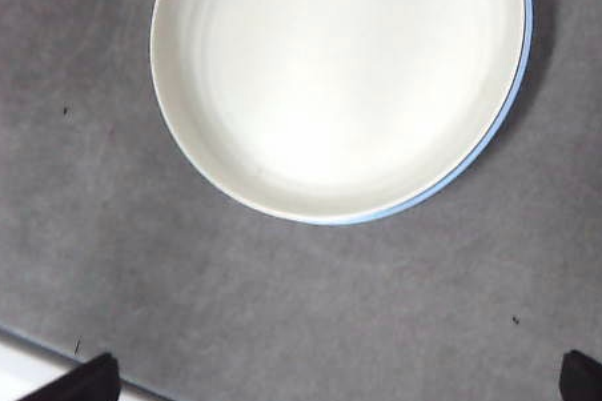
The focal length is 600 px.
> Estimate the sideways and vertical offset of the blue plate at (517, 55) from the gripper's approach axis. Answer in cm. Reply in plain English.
To center the blue plate at (517, 55) on the tool axis, the gripper moves 8.9 cm to the right and 4.3 cm up.
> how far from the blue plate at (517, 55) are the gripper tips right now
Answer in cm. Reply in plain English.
23.3 cm.
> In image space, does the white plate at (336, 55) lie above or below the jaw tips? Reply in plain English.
In the photo, the white plate at (336, 55) is above the jaw tips.
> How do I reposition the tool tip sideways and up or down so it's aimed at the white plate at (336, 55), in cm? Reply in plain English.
Needs 0.2 cm to the left and 4.0 cm up to point at the white plate at (336, 55).
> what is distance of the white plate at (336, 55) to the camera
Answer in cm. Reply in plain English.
Somewhere near 34.5 cm.
